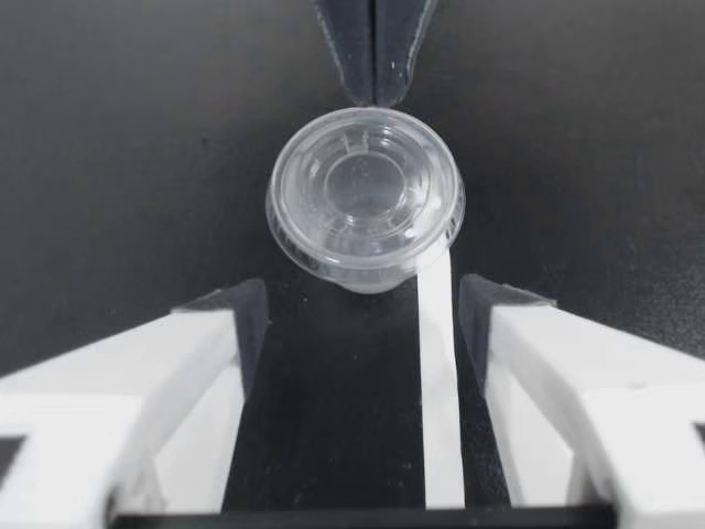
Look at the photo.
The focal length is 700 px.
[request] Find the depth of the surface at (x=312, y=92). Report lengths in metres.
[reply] 0.211 m, roughly.
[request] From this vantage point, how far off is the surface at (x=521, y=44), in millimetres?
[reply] About 215 mm from the camera.
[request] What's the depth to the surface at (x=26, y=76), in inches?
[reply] Roughly 8.6 in from the viewpoint.
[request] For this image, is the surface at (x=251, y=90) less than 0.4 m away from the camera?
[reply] Yes
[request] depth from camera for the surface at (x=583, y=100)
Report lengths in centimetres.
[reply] The depth is 20.6 cm.
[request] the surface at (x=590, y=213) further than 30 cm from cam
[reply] No
